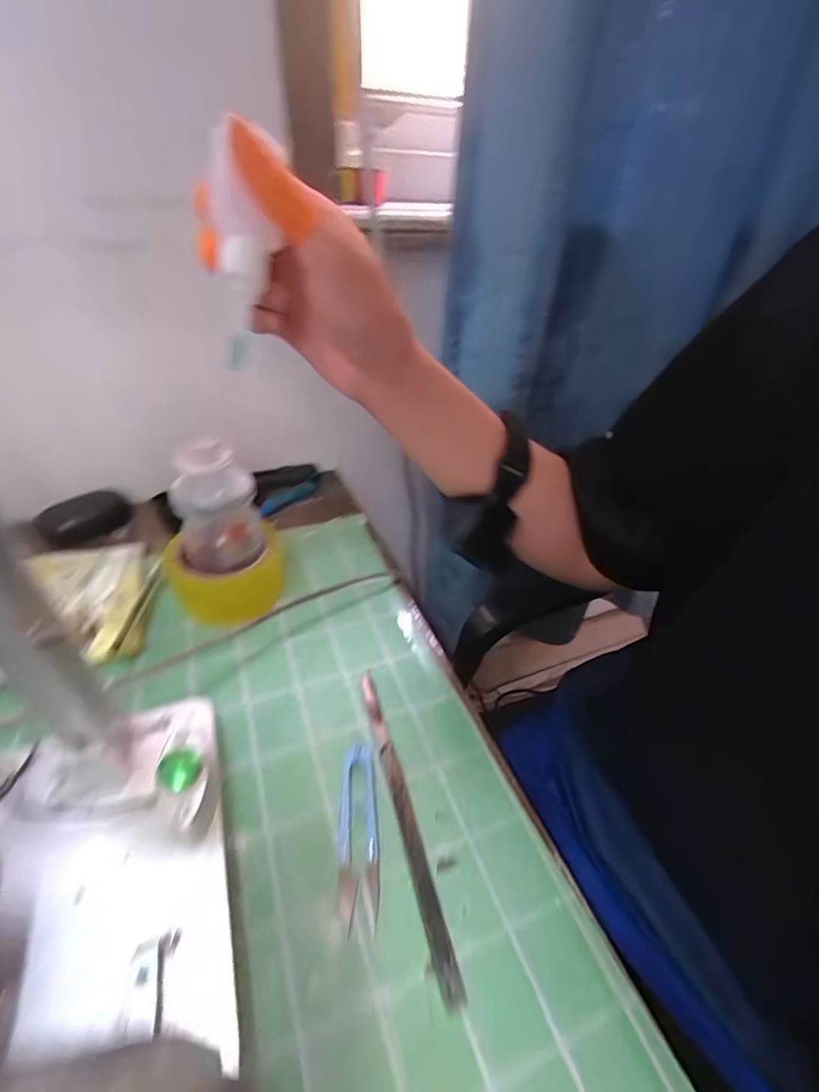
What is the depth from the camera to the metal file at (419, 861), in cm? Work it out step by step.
Edges: (364, 676), (456, 1010)
Real span across the view: about 22.7 cm
Apparent span = sqrt((456 - 364)^2 + (1010 - 676)^2) = 346 px
Focal length: about 470 px
Depth = focal length * real span / apparent span = 470 * 22.7 / 346 = 30.8 cm
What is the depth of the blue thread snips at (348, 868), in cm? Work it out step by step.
Edges: (350, 747), (350, 933)
Real span across the view: about 11.7 cm
Apparent span = 933 - 747 = 186 px
Depth = focal length * real span / apparent span = 470 * 11.7 / 186 = 29.6 cm
